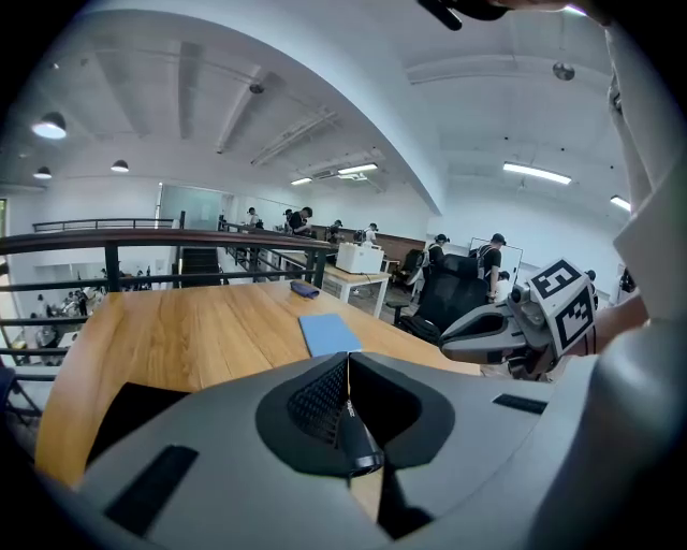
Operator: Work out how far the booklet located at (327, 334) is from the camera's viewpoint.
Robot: 0.480 meters
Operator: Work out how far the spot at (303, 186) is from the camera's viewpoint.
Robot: 5.778 meters
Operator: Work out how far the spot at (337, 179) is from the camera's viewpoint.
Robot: 5.321 meters
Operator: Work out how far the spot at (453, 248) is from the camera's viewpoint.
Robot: 3.435 meters
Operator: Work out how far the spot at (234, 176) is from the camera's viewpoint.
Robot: 4.291 meters
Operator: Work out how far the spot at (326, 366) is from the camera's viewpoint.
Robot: 0.089 meters
